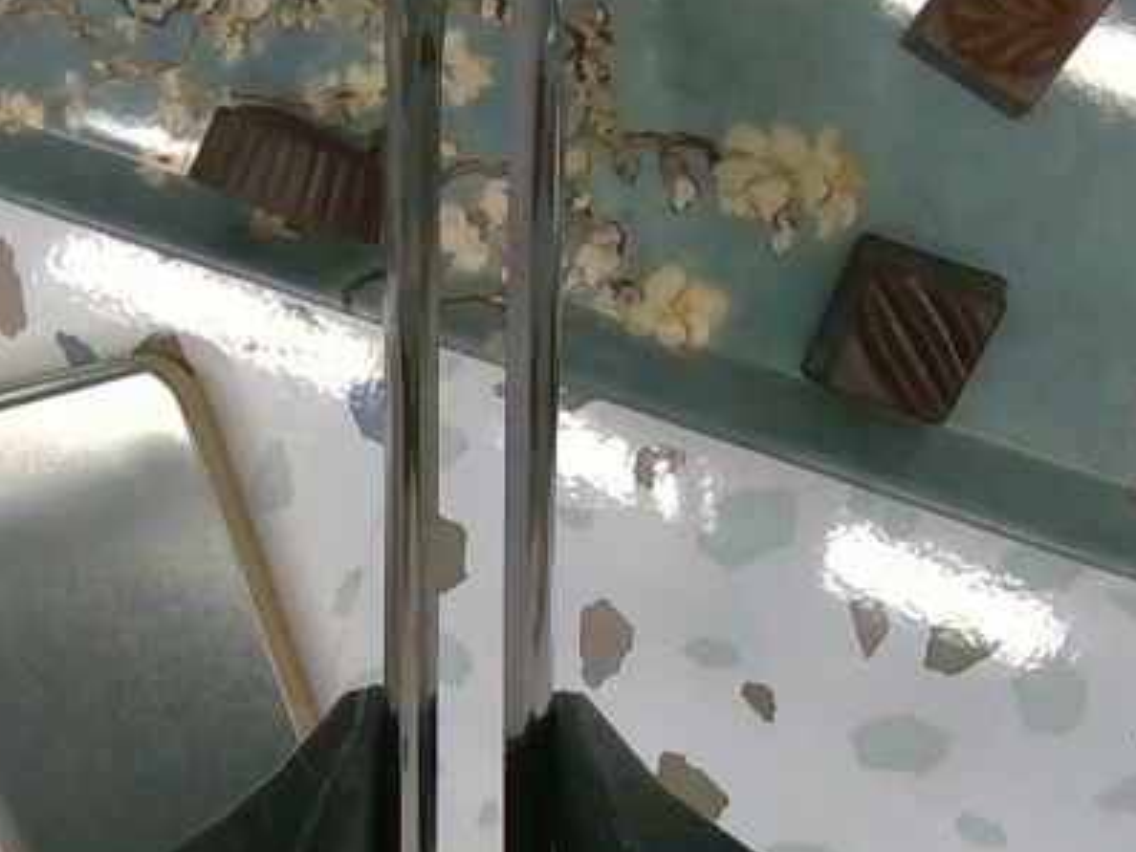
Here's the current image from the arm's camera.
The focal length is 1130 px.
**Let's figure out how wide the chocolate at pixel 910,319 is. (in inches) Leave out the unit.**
1.0

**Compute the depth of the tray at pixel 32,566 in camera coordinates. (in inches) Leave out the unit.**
10.7

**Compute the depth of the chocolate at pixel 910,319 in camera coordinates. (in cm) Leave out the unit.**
18.5

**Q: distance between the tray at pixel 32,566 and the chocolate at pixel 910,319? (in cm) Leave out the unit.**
20.3

